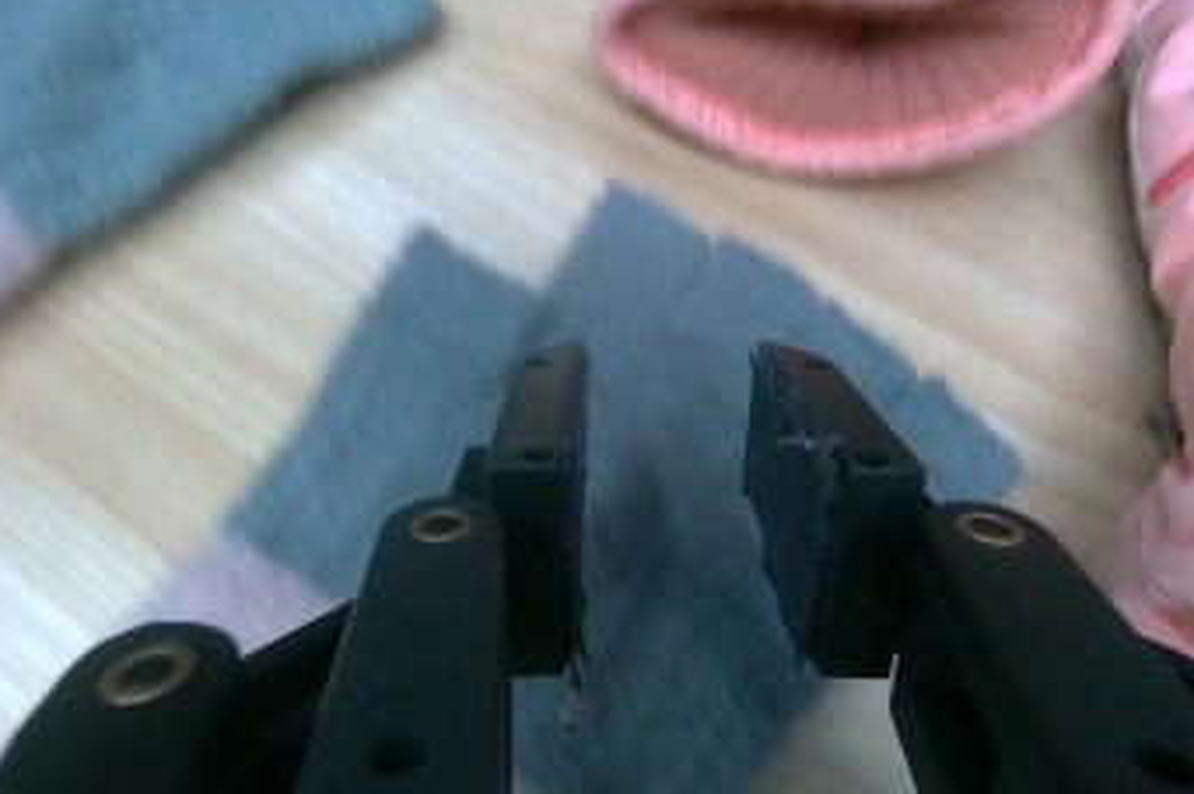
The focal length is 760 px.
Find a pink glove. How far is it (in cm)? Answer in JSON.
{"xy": [866, 64], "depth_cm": 15.4}
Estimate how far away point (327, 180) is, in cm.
16.6
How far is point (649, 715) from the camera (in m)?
0.10
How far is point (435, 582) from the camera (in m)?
0.06
